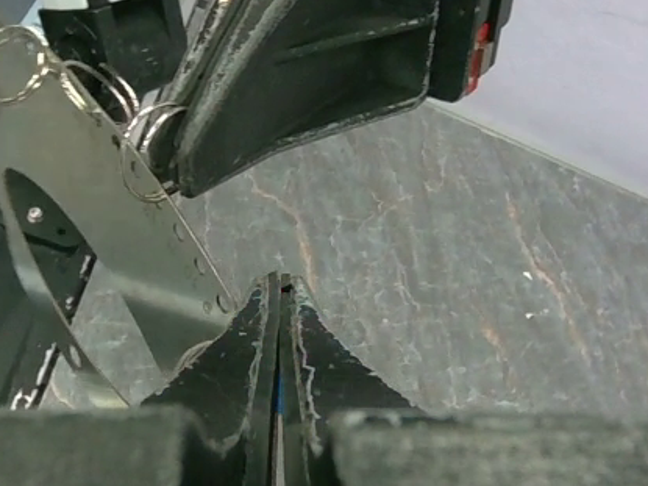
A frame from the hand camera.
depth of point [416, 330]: 564 millimeters
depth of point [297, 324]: 112 millimeters
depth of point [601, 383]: 626 millimeters
